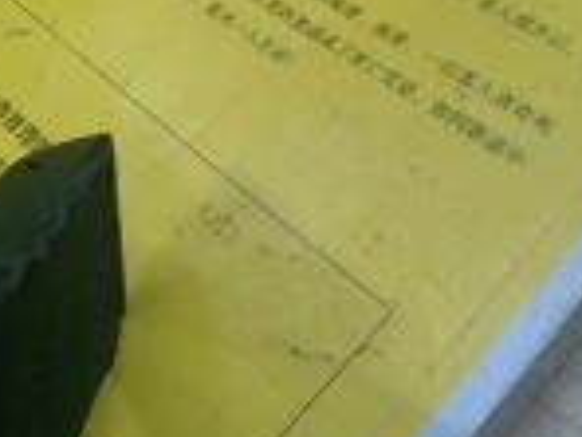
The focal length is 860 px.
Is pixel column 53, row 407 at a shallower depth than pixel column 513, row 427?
yes
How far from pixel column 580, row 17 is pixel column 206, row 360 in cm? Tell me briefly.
I'd say 6.5 cm.
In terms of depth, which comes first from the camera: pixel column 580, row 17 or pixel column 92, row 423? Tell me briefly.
Should be pixel column 92, row 423.
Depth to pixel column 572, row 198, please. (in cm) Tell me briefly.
Somewhere near 9.9 cm.
